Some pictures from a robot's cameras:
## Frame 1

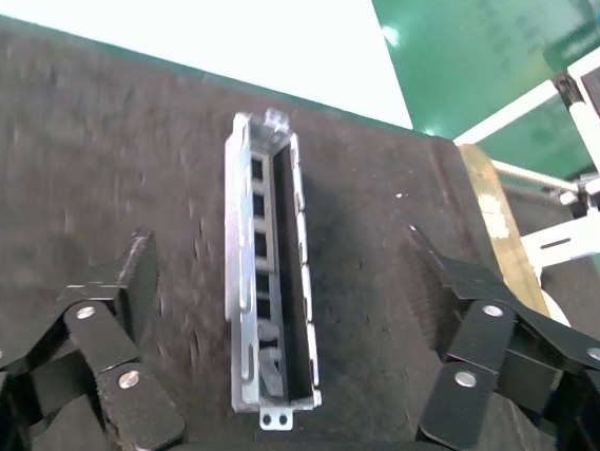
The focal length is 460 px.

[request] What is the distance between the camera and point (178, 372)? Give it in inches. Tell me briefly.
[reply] Maybe 6.4 inches.
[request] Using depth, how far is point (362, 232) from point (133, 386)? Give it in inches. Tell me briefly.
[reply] approx 7.4 inches
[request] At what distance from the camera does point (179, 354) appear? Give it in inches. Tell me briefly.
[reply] I'd estimate 6.5 inches.
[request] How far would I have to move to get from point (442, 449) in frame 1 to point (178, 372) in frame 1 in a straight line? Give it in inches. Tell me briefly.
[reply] It comes to 4.4 inches.
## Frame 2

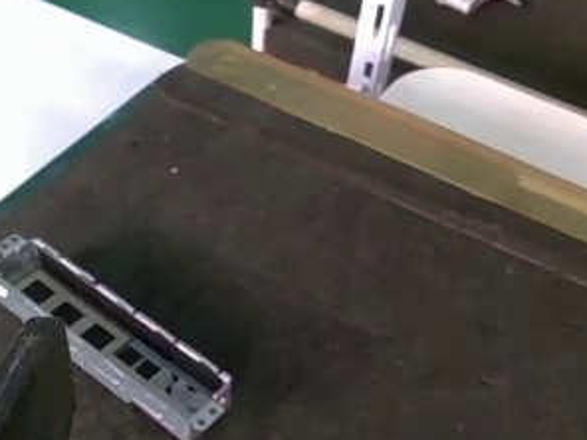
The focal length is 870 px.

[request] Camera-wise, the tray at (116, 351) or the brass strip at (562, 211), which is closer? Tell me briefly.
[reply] The tray is nearer the lens.
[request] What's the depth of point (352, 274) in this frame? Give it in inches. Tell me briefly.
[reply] Somewhere near 16.9 inches.
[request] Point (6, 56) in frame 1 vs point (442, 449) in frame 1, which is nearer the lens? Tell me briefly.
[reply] Point (442, 449) in frame 1 is nearer the lens.
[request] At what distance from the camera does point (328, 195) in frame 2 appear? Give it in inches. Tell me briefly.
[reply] Close to 18.5 inches.
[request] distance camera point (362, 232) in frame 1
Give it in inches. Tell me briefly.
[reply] It's 10.2 inches away.
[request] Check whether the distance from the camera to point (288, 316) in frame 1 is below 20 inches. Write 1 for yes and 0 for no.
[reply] 1
